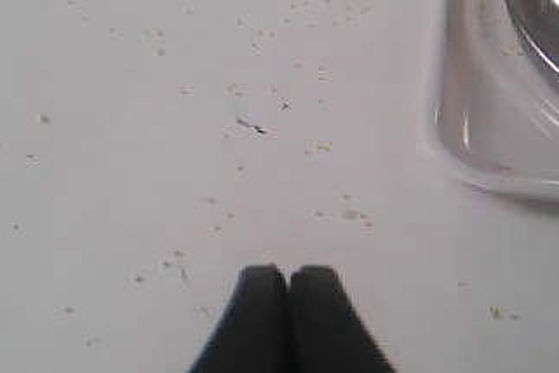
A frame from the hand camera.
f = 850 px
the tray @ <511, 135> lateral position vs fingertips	right by 8.5 cm
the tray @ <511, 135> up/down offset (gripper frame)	down by 5.0 cm
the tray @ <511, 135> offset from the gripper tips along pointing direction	18.9 cm
